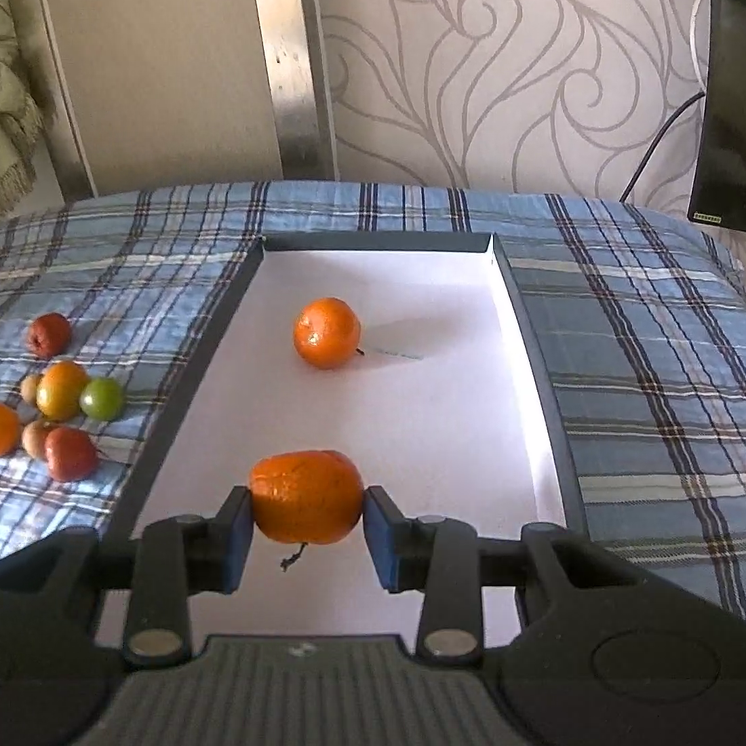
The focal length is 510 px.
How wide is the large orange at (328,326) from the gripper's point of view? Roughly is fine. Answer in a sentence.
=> The large orange at (328,326) measures 4 centimeters across.
